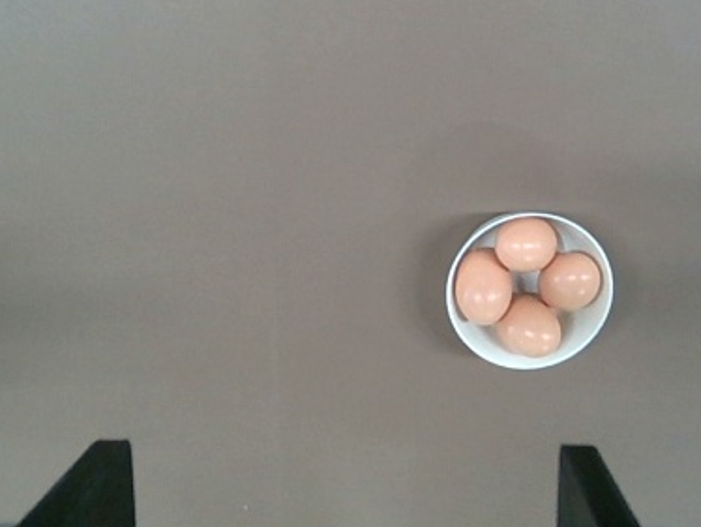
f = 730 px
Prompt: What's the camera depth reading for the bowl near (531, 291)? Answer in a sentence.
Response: The estimated depth of the bowl near (531, 291) from the camera is 21.2 inches.

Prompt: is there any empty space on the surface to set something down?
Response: yes, most of the surface is empty.

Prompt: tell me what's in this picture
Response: a white bowl holding four brown eggs sits on a plain grayish surface, with two dark gripper fingers at the bottom edge.

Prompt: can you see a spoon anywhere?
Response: no, no spoon in view

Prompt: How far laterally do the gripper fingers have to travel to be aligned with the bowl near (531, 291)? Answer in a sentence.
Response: The lateral shift required before the jaws line up with the bowl near (531, 291) is 4.4 inches to the right.

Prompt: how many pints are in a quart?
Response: there are 2 pints in a quart.

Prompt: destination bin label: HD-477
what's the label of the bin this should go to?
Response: it's HD-477

